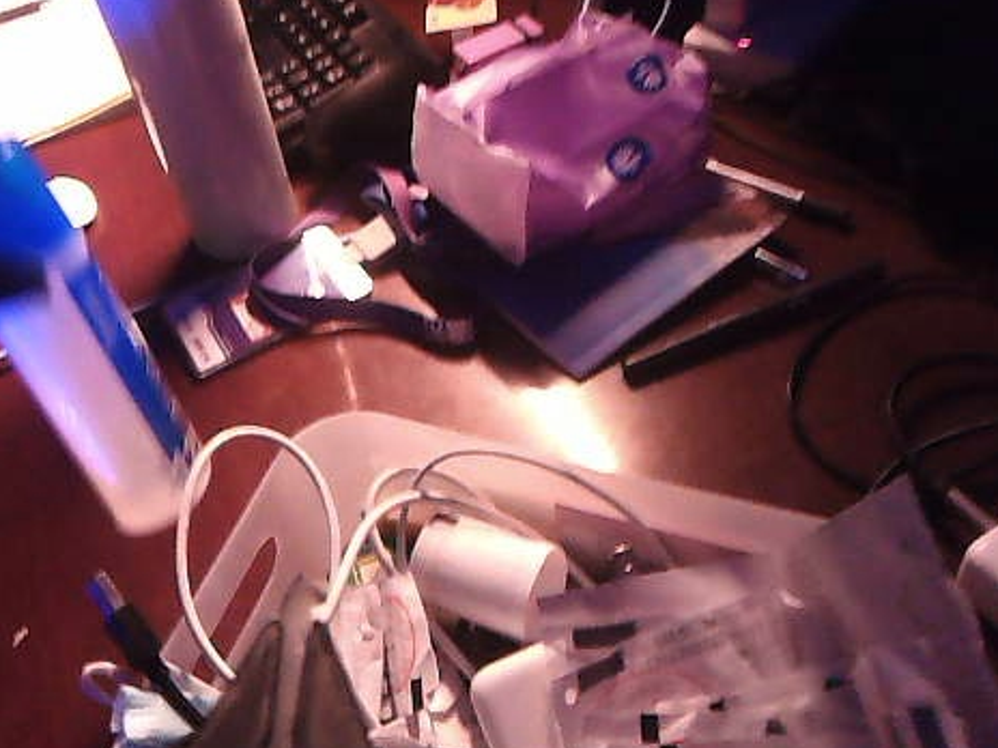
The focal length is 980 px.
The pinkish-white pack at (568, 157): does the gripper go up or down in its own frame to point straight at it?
down
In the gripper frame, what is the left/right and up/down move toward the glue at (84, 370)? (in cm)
left by 9.4, then down by 11.7
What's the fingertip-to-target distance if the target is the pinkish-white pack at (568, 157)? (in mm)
411
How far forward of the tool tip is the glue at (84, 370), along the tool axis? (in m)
0.190
